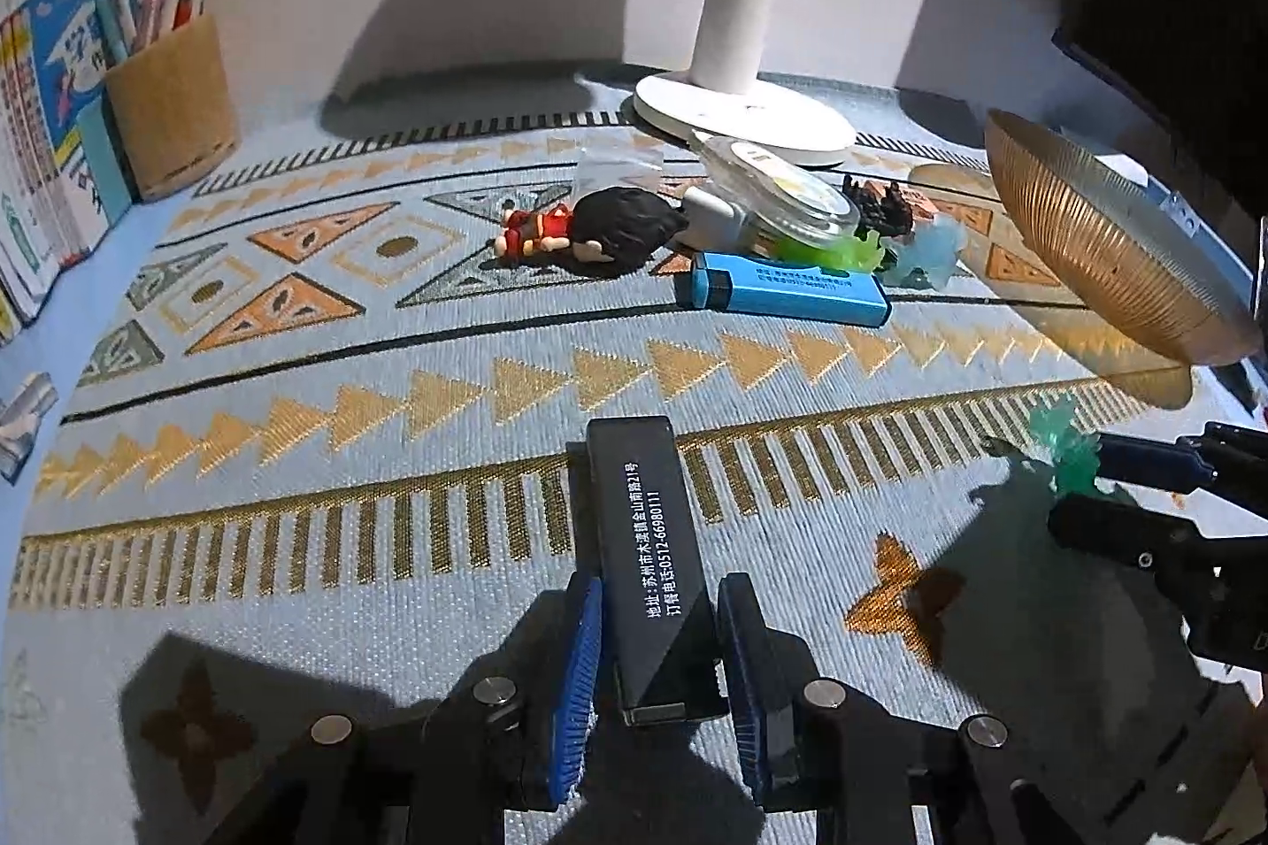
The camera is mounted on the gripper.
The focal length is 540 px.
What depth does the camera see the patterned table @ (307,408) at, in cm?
15 cm

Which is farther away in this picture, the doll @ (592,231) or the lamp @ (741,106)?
The lamp

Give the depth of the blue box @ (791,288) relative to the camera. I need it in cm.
20 cm

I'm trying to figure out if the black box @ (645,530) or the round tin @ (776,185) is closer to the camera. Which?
The black box

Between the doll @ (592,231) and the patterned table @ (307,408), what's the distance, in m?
0.12 m

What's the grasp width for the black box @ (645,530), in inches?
1 in

